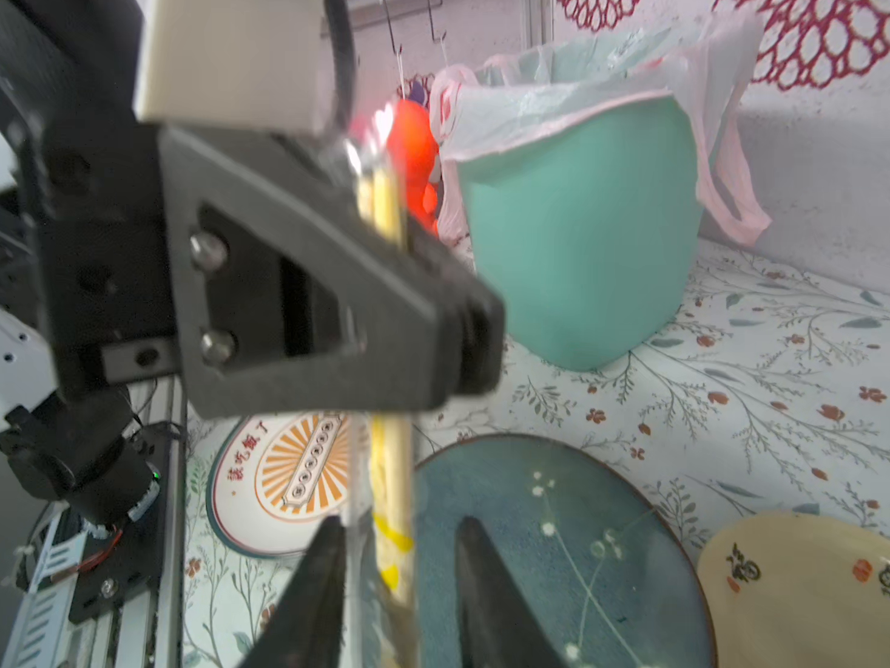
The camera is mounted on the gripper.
Prompt: distance gripper fingertips→the dark teal round plate at pixel (x=597, y=562)?
[A] 0.154 metres [B] 0.251 metres [C] 0.058 metres [D] 0.095 metres
Response: B

Prompt: What's the sideways correction so the jaws line up with the yellow plate at pixel (x=827, y=605)?
[A] right 0.250 metres [B] left 0.250 metres
Response: A

Prompt: Give the up/down error between the gripper's forward axis and the yellow plate at pixel (x=827, y=605), measured in the wrist camera view.
[A] up 0.164 metres [B] down 0.164 metres
Response: B

